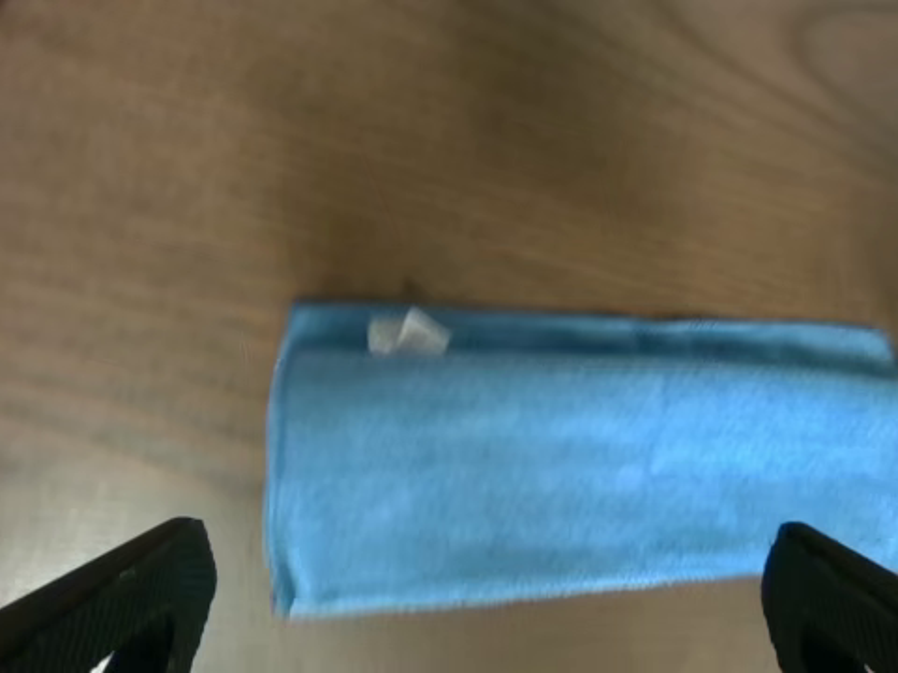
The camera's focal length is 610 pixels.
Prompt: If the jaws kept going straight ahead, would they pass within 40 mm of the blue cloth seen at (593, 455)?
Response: No.

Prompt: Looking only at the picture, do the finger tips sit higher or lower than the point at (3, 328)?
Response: Lower.

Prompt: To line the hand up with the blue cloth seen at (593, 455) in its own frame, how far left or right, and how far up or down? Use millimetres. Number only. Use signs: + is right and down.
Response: [43, 72]

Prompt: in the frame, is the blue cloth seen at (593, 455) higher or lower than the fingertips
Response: Higher.

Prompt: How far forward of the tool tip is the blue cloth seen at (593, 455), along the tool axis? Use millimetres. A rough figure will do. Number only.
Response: 121

